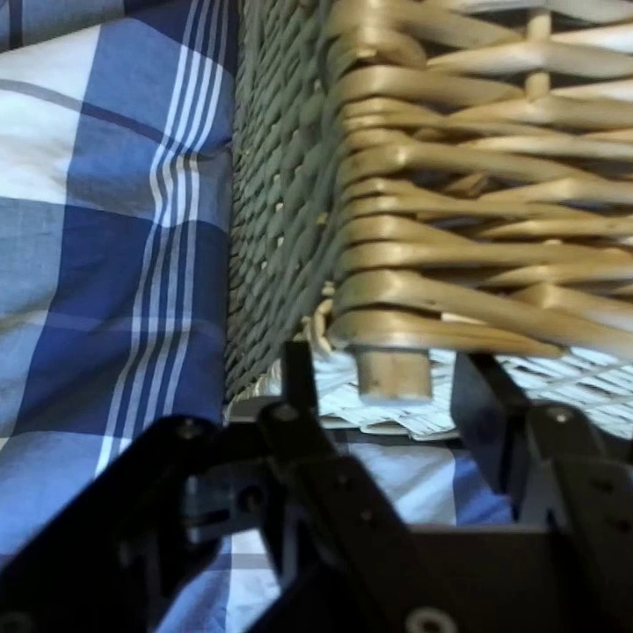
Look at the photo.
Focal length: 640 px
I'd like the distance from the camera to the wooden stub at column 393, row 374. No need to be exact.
15 centimetres
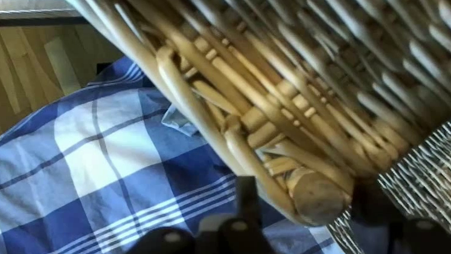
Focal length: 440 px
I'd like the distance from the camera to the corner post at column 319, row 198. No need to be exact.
17 centimetres
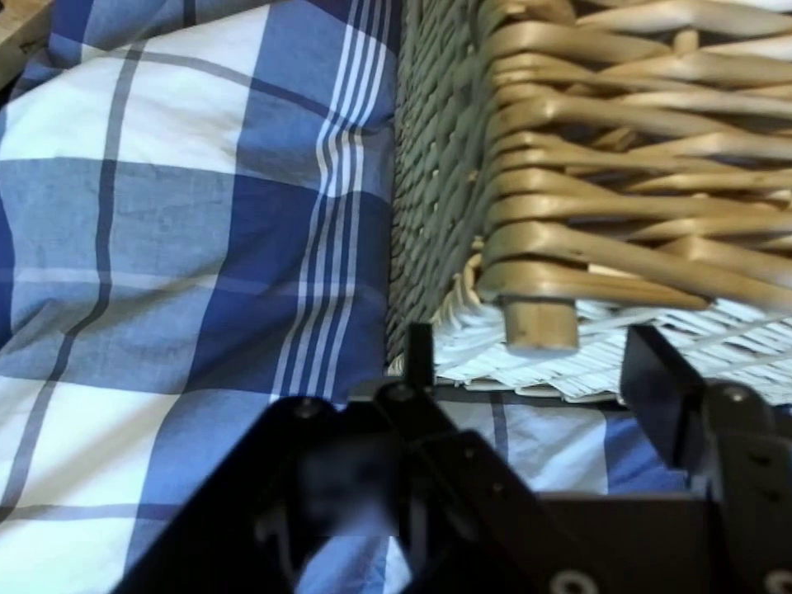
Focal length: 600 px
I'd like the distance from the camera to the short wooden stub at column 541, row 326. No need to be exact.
15 centimetres
